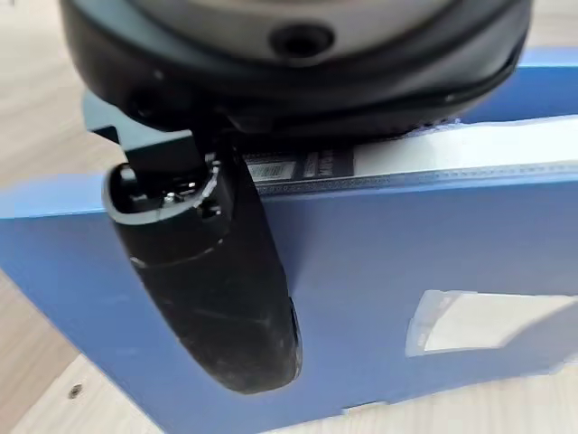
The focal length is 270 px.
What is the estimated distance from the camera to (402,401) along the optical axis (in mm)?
190

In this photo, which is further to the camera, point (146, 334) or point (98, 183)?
point (146, 334)

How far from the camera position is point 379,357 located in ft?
0.501

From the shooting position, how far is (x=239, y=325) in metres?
0.072

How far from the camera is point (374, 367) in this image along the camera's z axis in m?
0.158

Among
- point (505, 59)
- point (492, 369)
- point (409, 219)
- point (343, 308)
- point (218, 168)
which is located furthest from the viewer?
point (492, 369)

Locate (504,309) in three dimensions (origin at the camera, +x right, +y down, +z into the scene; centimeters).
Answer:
(10.5, 4.1, 13.4)

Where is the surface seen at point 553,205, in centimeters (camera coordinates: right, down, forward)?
(8.9, -0.7, 9.2)

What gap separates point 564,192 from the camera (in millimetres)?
89

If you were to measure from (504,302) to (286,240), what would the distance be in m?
0.113

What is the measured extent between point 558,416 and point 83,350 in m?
0.282

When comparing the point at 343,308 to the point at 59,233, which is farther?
the point at 343,308

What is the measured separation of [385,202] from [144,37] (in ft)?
0.235

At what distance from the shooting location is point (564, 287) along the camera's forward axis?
0.125m

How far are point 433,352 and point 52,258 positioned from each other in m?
0.184

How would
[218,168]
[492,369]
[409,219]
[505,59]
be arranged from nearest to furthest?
[505,59] < [218,168] < [409,219] < [492,369]

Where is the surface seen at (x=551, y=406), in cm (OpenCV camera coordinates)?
(17.3, 11.9, 17.8)

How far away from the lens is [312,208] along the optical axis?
3.41 inches

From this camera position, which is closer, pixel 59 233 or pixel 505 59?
pixel 505 59

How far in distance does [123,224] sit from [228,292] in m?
0.027

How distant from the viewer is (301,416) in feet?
0.610

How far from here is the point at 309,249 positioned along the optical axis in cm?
9.4

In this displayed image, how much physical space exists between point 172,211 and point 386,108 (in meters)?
0.050
